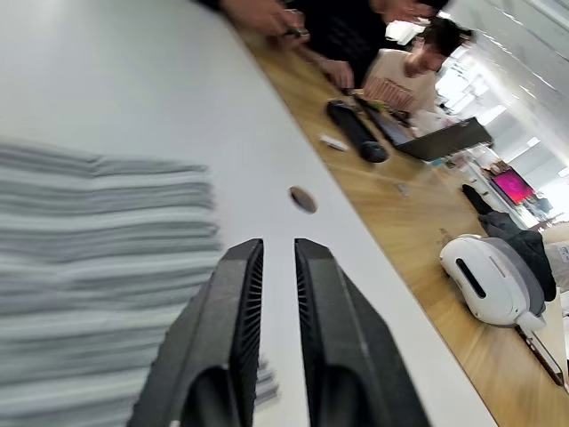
The range from the camera to pixel (307, 144) is 51 cm.
The picture puts pixel (132, 313) at a depth of 17 cm.
From the lens, pixel (158, 226) is about 22 cm away.
Measured point to point, pixel (158, 226) and pixel (132, 313) are 7 cm apart.
In the real scene, pixel (463, 199) and pixel (44, 390) are separated by 136 cm, point to point.
As the crow flies, pixel (307, 144) to pixel (328, 183) is 10 cm.
The camera sees pixel (340, 136) at a depth of 66 cm.
